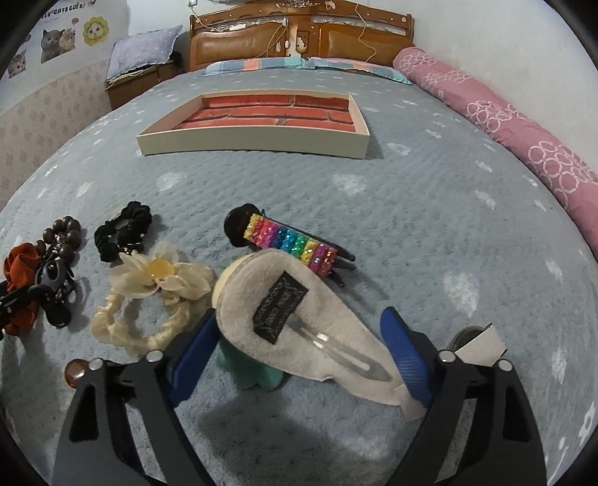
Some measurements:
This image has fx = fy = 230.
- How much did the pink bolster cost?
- I can't tell its price from the photo.
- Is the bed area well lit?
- Yes, the light is soft and bright enough to see the bed clearly.
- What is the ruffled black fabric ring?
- It looks like a hair scrunchie.
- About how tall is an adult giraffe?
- About 4.5 to 5.5 metres
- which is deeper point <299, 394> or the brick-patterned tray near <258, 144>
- The brick-patterned tray near <258, 144>.
